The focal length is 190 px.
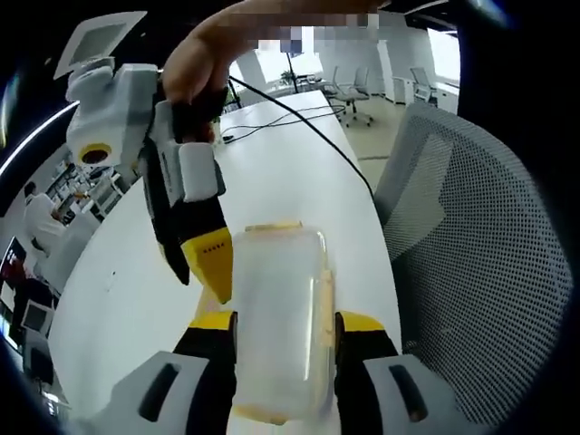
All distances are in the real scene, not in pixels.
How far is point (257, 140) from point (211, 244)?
647 mm

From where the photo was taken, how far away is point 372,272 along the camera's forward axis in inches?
8.15

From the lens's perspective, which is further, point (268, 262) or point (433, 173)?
point (268, 262)

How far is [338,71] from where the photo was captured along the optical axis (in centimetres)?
350.5

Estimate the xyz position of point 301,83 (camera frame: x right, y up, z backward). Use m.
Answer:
(0.228, 2.237, -2.441)

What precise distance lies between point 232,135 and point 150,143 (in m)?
0.75

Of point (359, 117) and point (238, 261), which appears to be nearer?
point (238, 261)

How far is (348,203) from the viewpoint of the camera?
299 millimetres

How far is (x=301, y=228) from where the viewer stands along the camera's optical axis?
285mm

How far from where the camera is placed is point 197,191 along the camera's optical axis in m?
0.09

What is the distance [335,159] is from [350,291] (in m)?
0.31

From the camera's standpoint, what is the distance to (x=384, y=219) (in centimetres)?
29.6

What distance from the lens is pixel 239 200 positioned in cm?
38.4

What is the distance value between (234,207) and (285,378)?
308mm

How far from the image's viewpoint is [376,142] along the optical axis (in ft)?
7.27

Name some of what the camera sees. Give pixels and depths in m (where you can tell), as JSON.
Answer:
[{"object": "container", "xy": [276, 317], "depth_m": 0.198}, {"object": "tabletop", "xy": [290, 172], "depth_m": 0.413}, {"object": "yellow latch", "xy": [324, 304]}]

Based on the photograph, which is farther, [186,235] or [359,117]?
[359,117]

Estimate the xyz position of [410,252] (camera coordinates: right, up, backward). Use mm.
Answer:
(169, -38, -220)
